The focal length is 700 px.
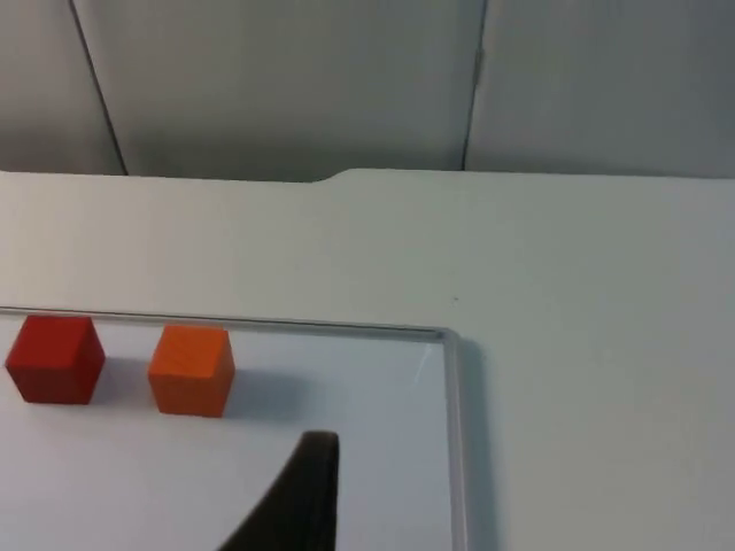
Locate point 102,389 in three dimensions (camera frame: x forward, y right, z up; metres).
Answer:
(0.560, -0.210, -0.075)

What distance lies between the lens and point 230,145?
2.649 feet

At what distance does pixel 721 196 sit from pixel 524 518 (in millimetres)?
441

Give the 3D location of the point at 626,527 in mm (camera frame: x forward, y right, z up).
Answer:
(490, 180, -161)

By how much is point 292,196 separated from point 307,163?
104 millimetres

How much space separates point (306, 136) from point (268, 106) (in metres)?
0.05

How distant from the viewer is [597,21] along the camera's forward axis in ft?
2.21

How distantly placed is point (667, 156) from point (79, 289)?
2.075 feet

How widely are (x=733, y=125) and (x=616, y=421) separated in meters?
0.40

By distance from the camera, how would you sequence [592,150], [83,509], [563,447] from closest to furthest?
1. [83,509]
2. [563,447]
3. [592,150]

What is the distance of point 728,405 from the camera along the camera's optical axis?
561 millimetres

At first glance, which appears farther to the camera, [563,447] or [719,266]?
[719,266]

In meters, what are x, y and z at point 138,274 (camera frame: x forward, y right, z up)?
(0.652, -0.212, 0.019)

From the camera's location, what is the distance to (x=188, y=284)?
64.5 centimetres

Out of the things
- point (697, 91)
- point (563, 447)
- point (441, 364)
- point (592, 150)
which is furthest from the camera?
point (592, 150)

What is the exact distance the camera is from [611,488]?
1.673 ft

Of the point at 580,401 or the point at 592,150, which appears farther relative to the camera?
the point at 592,150

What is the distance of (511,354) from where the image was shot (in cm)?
59.4

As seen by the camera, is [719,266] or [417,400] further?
[719,266]

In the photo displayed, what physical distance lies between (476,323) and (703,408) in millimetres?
191

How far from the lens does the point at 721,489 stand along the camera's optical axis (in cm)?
51.1

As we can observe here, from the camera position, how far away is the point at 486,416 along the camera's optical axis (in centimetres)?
55.1

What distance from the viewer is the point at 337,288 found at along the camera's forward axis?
2.108ft
